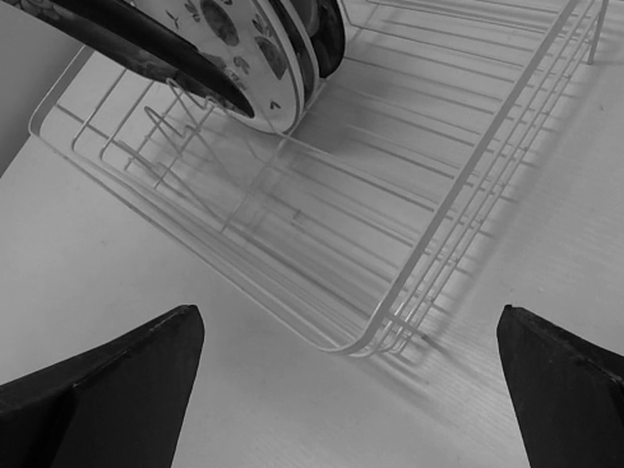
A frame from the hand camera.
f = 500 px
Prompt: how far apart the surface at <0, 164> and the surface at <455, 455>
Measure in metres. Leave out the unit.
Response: 0.713

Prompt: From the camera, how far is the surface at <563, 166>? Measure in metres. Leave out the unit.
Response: 0.331

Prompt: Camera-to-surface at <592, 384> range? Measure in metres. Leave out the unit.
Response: 0.085

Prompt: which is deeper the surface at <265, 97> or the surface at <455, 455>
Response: surface at <265, 97>

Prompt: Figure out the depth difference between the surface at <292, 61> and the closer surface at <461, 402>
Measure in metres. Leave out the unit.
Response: 0.047

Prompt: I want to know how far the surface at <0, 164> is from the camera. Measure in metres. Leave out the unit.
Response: 0.725

